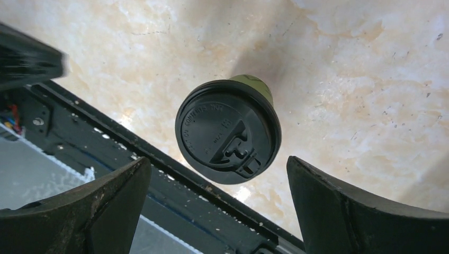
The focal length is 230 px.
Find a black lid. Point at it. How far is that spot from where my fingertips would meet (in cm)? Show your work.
Where the fingertips would meet: at (218, 160), depth ~ 14.9 cm
Black lid: at (228, 126), depth ~ 17.8 cm
Ahead = object depth - fingertip depth = 17.8 - 14.9 = 2.9 cm
Right of the fingertips ~ 0.7 cm
Down from the fingertips ~ -2.2 cm
Straight-line distance = sqrt(ahead**2 + right**2 + down**2) = sqrt(2.9**2 + 0.7**2 + (-2.2)**2) = 3.7 cm
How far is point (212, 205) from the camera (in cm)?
37.5
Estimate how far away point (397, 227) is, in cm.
5.6
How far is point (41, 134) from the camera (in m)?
0.399
